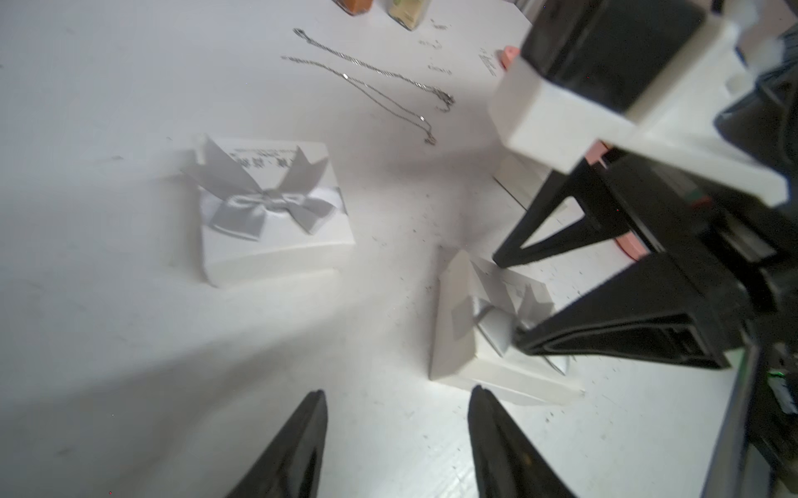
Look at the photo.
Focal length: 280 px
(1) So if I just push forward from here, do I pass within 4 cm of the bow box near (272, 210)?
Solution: No
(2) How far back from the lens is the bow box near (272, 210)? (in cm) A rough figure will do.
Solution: About 15 cm.
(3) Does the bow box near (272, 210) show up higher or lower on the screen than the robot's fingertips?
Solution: Higher.
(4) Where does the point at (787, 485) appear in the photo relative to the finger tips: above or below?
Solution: Below.
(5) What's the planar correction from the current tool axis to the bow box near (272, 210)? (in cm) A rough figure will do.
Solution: 7 cm to the left; 4 cm up.
